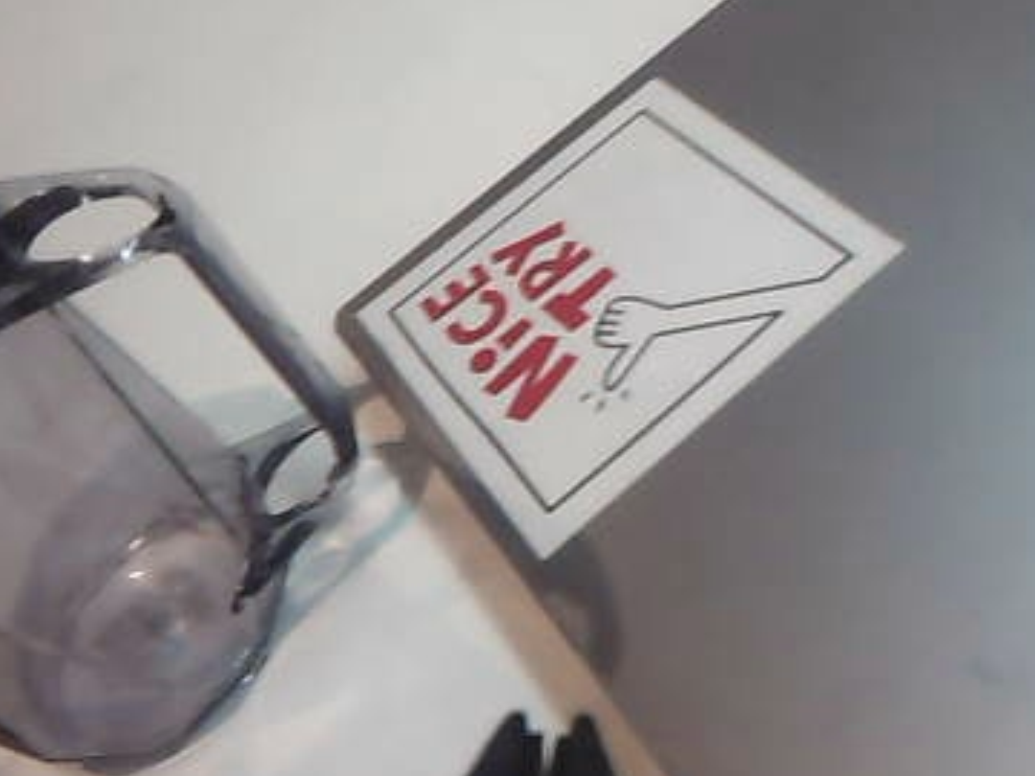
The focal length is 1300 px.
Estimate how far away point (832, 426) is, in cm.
23.2
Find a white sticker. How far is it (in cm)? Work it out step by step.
Pixel: (616, 308)
Edge pixels: (440, 441), (769, 159)
Size in the image = √((769 - 440)² + (441 - 159)²) = 433 px
Physical size ≈ 9.2 cm
Depth = focal length · physical size / size in the image = 1300 · 9.2 / 433 = 27.6 cm
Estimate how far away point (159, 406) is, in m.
0.252
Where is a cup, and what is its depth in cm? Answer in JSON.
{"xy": [30, 495], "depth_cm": 22.7}
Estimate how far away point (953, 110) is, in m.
0.273
